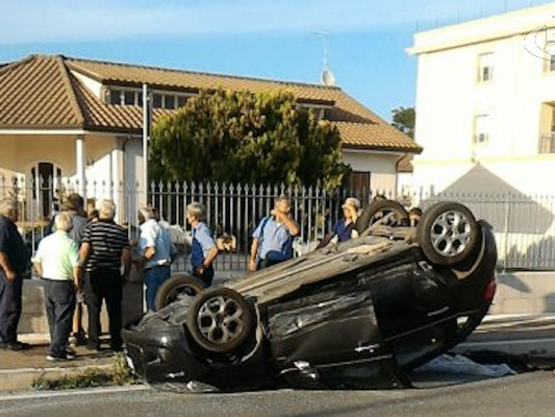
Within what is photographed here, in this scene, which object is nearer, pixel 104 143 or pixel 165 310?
pixel 165 310

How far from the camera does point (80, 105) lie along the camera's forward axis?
23.8m

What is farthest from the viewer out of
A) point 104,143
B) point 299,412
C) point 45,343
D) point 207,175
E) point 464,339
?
point 104,143

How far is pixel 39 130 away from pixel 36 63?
6.37 meters

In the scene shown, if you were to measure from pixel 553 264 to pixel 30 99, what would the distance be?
740 inches

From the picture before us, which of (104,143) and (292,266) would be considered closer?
(292,266)

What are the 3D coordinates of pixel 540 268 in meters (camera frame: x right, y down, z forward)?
(4.41, 1.00, 11.76)

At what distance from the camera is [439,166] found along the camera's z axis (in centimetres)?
3392

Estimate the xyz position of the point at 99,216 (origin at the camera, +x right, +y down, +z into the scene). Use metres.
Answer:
(-1.90, 0.08, 7.54)

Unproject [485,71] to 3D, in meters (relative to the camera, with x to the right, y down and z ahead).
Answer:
(9.41, -6.19, 31.76)

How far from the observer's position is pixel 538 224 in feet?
41.7

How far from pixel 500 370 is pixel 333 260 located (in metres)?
2.09

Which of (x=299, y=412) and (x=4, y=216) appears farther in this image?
(x=4, y=216)

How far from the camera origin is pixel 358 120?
30.9 m

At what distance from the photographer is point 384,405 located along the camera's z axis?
5842 millimetres

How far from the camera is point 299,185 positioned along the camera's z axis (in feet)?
53.2

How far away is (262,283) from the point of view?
646 cm

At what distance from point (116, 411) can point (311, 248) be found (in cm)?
543

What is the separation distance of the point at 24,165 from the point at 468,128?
19.6 m

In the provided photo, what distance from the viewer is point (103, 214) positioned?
7454 mm

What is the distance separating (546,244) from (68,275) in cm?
836

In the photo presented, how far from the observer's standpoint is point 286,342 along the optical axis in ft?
19.3

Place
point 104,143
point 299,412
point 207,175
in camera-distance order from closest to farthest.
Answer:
point 299,412, point 207,175, point 104,143
